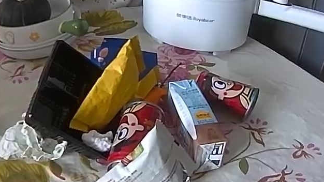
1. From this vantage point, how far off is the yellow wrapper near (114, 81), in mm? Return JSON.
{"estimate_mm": 357}
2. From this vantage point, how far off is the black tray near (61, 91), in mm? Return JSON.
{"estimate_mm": 350}
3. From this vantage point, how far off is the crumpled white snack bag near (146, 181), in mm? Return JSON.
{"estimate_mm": 298}
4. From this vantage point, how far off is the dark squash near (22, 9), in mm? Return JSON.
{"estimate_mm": 509}
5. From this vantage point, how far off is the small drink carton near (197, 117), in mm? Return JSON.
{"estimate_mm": 347}
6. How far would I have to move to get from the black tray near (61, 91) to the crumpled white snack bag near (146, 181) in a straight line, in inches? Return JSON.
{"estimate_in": 5.4}
